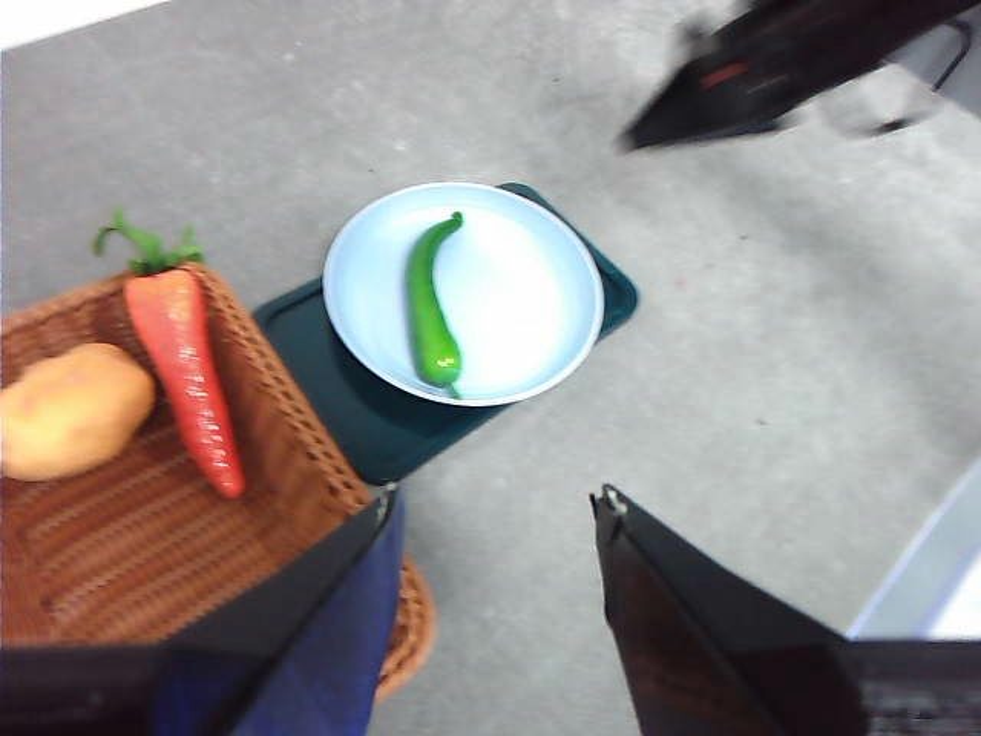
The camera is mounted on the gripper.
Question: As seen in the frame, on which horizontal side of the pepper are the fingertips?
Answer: Right

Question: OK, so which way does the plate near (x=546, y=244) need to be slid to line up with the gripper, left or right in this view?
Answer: Left

